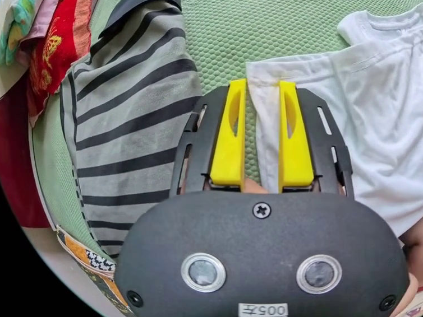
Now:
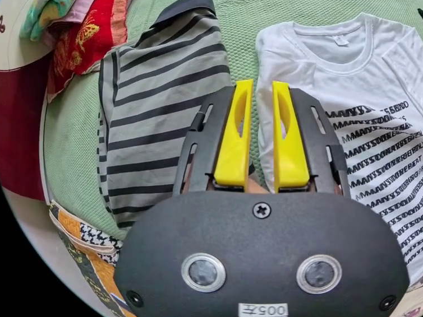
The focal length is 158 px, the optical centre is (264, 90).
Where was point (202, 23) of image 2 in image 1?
[157, 24]
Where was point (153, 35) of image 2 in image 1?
[102, 47]
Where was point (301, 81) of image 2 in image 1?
hidden
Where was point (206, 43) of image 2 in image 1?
[163, 60]
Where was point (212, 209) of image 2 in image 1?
on the gripper
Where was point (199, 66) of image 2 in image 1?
[155, 100]
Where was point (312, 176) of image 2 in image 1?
on the gripper
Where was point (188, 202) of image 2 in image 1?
on the gripper
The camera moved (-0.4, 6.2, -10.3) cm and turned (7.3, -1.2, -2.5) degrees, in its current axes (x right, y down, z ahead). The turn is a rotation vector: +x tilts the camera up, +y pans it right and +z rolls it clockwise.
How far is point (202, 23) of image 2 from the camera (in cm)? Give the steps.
In image 1: (157, 24)
Lens distortion: too large to triangulate
Depth by eye: about 26.3 cm
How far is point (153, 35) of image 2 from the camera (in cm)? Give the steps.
In image 1: (102, 47)
Lens distortion: too large to triangulate
Depth by eye: about 27.1 cm
